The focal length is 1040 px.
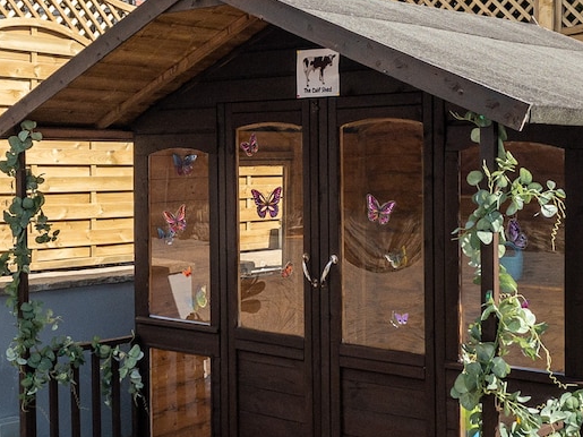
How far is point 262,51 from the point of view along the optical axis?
5209 millimetres

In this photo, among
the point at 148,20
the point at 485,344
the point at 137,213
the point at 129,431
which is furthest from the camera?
the point at 129,431

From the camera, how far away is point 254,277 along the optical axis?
528 centimetres

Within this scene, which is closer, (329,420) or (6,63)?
(329,420)

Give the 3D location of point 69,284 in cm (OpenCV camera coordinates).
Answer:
(-144, 43, 667)

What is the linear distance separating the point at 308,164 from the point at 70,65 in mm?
1211

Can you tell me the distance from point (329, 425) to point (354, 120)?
4.73 ft

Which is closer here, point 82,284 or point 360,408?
point 360,408

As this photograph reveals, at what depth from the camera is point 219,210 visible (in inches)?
211

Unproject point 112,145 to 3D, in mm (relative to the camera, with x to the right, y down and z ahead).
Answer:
(-1269, -517, 7341)

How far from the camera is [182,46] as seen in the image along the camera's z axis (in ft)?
16.9

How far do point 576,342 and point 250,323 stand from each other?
1748 mm

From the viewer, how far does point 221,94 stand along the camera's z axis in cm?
535

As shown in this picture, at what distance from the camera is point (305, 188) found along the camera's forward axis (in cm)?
502

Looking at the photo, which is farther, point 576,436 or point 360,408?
point 360,408

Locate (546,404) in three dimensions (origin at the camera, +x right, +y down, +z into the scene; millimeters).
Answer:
(915, 673, 3813)

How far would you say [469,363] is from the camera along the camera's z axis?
11.8 ft

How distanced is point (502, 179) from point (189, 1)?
159 centimetres

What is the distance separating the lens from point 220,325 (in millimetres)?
5410

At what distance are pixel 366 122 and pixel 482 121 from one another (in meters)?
1.31

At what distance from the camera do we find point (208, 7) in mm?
4449

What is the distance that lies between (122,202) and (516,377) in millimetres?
3875

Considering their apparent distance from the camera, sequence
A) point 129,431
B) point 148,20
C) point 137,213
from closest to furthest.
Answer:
1. point 148,20
2. point 137,213
3. point 129,431
